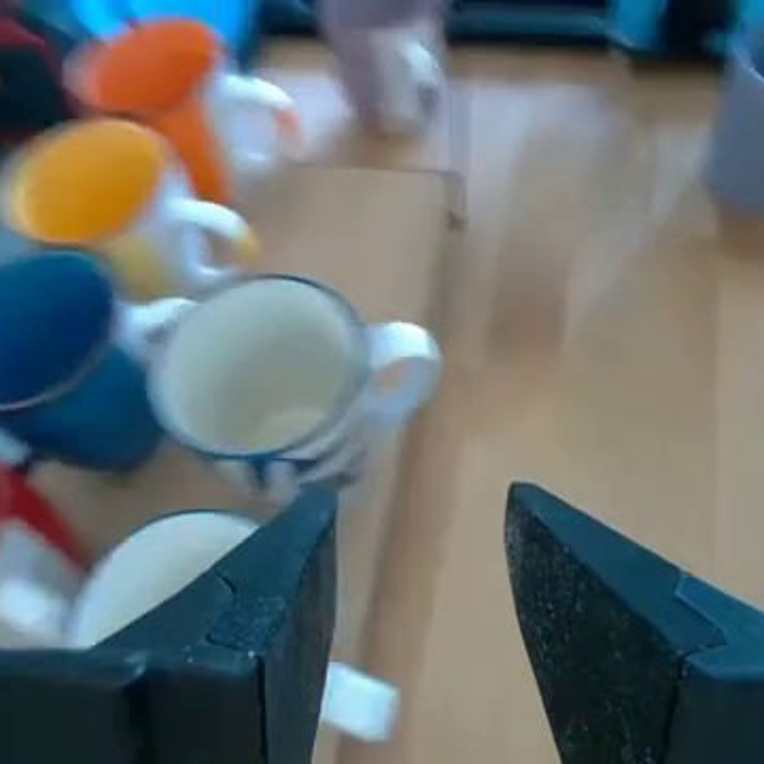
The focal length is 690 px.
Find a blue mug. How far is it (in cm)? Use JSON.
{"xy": [32, 361], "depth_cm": 34.2}
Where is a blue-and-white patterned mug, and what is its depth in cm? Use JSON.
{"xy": [281, 380], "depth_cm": 28.7}
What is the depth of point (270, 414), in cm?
28.4
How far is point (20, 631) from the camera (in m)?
0.264
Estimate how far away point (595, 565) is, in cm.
7.6
